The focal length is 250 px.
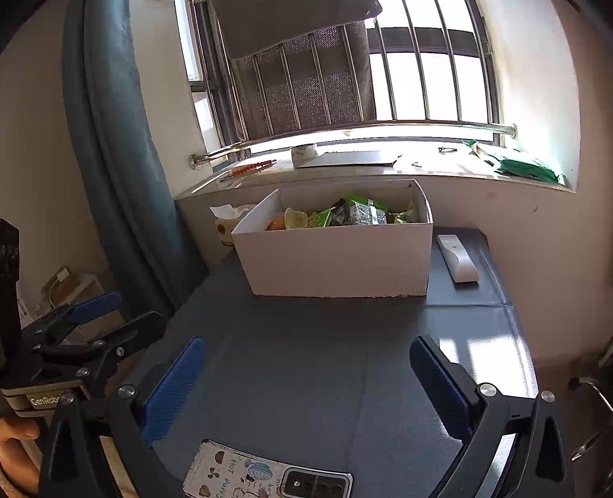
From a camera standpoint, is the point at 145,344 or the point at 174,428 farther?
the point at 174,428

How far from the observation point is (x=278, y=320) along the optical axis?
0.356 meters

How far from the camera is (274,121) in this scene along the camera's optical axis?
95.8 cm

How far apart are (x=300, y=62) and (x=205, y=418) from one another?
1.091 meters

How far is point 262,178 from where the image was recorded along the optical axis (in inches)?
26.34

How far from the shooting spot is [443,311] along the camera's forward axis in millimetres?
305

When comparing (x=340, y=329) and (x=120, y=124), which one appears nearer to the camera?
(x=340, y=329)

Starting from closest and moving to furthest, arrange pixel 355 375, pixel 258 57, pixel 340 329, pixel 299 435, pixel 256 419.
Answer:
pixel 299 435 → pixel 256 419 → pixel 355 375 → pixel 340 329 → pixel 258 57

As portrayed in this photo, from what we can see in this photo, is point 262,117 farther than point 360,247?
Yes

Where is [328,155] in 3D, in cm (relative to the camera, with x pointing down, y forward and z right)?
(-32.3, 80.7, 7.6)

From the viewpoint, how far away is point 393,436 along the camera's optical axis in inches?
7.07

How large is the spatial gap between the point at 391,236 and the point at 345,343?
149 mm

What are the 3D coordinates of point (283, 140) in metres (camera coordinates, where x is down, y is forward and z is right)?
(-0.468, 0.992, -0.096)

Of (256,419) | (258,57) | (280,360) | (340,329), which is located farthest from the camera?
(258,57)

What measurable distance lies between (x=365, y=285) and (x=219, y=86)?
3.853 ft

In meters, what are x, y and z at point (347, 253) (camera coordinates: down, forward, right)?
(0.006, 0.333, 0.055)

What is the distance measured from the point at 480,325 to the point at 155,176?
824 millimetres

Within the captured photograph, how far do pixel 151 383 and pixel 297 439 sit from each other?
201 mm

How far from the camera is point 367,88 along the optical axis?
0.773 m

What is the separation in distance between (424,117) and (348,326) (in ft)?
2.720

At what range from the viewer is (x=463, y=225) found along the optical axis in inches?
19.33

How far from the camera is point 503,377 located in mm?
192

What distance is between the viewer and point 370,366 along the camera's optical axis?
0.261 m
